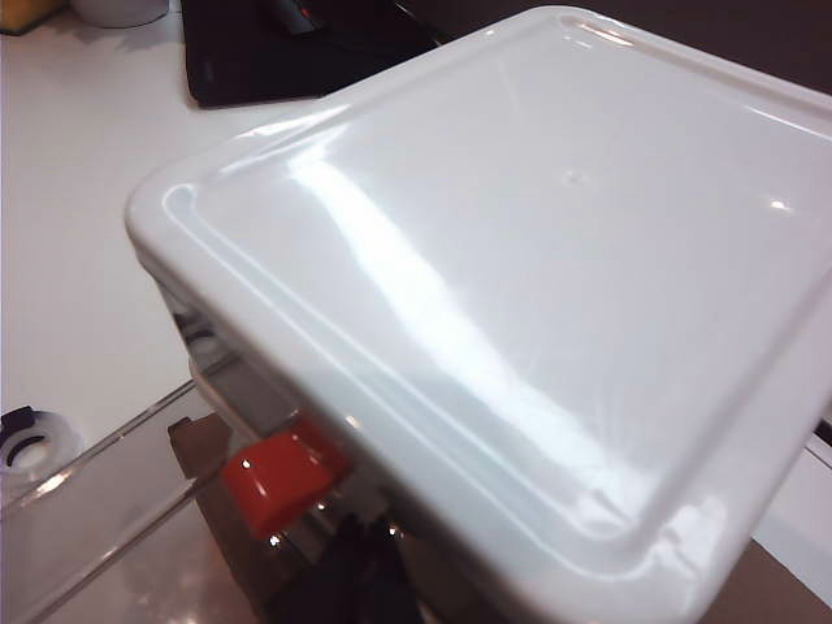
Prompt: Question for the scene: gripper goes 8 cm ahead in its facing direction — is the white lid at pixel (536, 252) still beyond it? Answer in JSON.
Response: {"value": false}

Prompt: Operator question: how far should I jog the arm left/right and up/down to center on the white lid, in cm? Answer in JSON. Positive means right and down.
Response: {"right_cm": 3.1, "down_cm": -2.9}

